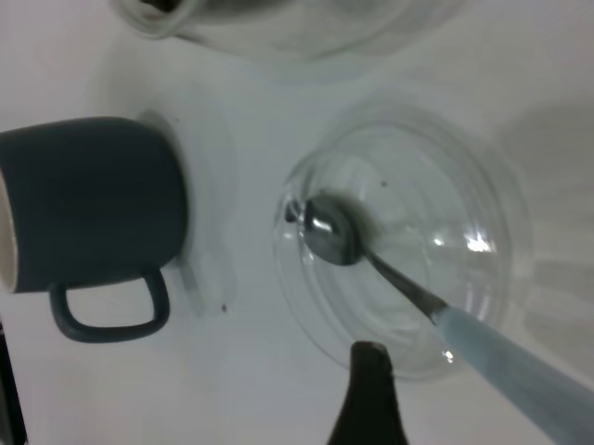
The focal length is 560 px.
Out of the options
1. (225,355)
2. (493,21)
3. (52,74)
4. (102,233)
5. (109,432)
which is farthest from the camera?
(109,432)

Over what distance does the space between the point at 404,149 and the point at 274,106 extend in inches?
2.78

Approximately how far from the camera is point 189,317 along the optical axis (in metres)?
0.33

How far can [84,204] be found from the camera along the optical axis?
10.59 inches

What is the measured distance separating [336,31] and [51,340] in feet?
1.71

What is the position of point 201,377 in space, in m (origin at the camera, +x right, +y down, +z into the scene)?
(-0.053, 0.088, 0.330)

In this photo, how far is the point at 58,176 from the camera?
0.870 feet

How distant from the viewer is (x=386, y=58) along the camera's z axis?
183 millimetres

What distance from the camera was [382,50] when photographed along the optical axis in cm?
18.3

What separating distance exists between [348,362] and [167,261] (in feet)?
0.44

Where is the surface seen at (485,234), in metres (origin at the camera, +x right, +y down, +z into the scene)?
(0.056, 0.002, 0.165)

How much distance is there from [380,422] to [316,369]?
0.498 feet

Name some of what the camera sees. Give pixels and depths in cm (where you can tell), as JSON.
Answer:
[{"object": "lid", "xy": [483, 185], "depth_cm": 16.3}, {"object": "spoon", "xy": [445, 320]}]

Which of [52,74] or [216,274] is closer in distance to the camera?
[216,274]

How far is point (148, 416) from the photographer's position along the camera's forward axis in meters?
0.41

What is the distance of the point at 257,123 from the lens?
0.800 feet

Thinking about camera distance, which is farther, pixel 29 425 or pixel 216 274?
pixel 29 425

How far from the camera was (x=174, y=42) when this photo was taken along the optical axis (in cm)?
28.8
